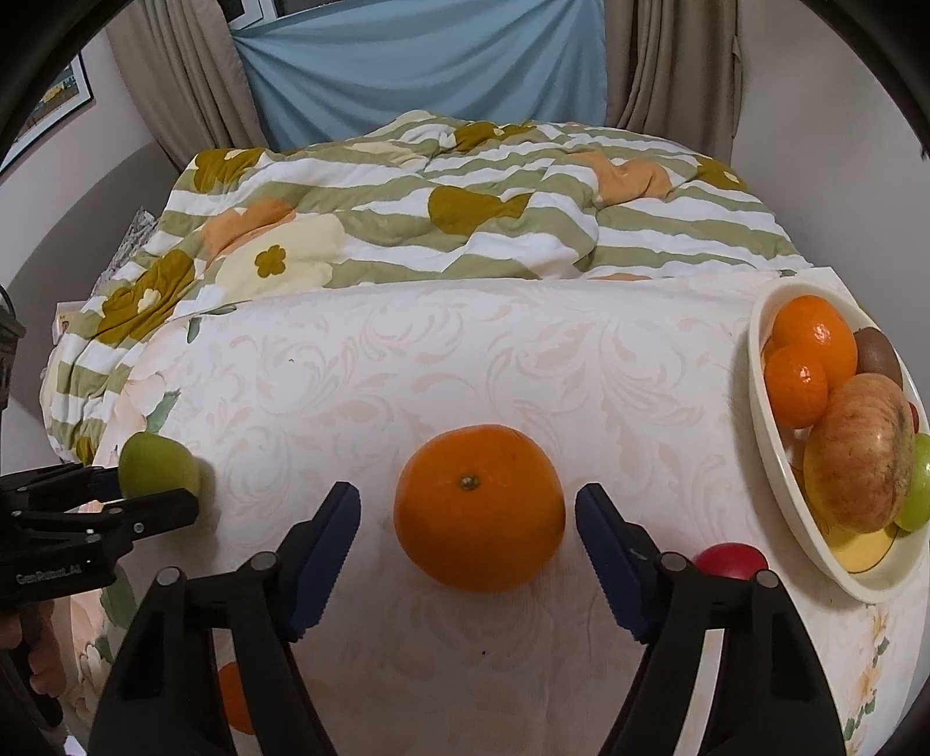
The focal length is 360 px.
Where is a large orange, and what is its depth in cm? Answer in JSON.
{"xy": [480, 515], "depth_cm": 9.8}
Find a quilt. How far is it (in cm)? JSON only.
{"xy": [465, 210], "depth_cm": 52.1}
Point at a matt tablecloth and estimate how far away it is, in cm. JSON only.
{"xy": [465, 361], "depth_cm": 18.0}
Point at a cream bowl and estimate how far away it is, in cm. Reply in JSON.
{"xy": [762, 431], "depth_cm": 11.3}
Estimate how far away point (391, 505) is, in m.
0.15
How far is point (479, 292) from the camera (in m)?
0.21
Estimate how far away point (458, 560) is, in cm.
9.7
